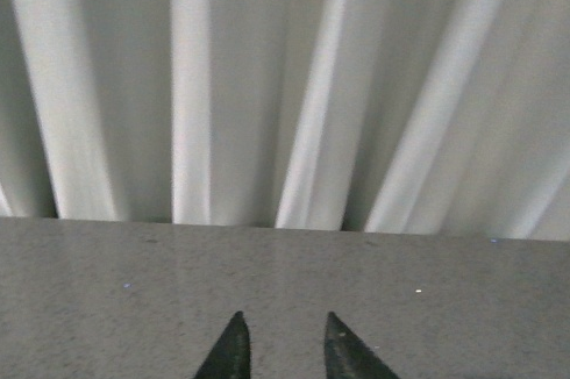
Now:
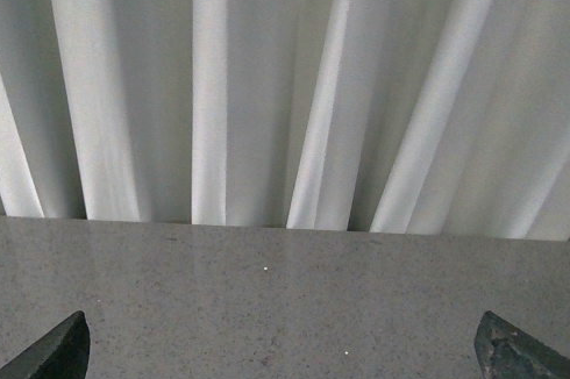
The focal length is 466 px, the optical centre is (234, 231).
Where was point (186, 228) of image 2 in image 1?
[167, 228]
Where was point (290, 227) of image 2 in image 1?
[279, 226]
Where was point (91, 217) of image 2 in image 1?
[62, 216]
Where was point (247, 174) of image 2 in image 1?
[232, 171]
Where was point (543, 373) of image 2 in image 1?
on the gripper
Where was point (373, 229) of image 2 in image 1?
[369, 229]
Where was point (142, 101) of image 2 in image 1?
[116, 91]
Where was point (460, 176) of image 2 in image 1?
[462, 173]
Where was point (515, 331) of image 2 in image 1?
on the gripper
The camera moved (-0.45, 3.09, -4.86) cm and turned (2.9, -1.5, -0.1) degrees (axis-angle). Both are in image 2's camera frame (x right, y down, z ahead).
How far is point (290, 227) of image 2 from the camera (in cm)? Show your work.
Match in image 1: (279, 226)
Lens distortion: small
With the camera's turn undone = (279, 226) rotated by (-2.9, 1.5, 0.1) degrees = (291, 250)
Parallax in y = 250 − 227 = 23 px
Pixels from centre = 250 − 231 = 19 px
Depth = (focal length × move down − pixels from centre × move ahead) / parallax = (466 × 3.09 − 19 × (-4.86)) / 23 = (1439.94 − (-92.34)) / 23 = 1532.28 / 23 = 66.6 cm
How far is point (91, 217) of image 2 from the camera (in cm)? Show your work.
Match in image 1: (62, 216)
Lens distortion: small
With the camera's turn undone = (62, 216) rotated by (-2.9, 1.5, 0.1) degrees = (76, 239)
Parallax in y = 239 − 217 = 22 px
Pixels from centre = 239 − 231 = 8 px
Depth = (focal length × move down − pixels from centre × move ahead) / parallax = (466 × 3.09 − 8 × (-4.86)) / 22 = (1439.94 − (-38.88)) / 22 = 1478.82 / 22 = 67.2 cm
